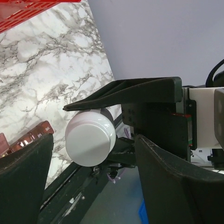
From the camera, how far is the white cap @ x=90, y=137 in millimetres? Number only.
154

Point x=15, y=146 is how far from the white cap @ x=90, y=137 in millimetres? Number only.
289

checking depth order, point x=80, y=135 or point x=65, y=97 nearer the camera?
point x=80, y=135

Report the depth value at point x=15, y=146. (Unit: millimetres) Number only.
370

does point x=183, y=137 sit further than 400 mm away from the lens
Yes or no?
no

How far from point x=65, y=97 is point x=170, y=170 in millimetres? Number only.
503

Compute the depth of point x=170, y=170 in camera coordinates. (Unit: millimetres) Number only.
75

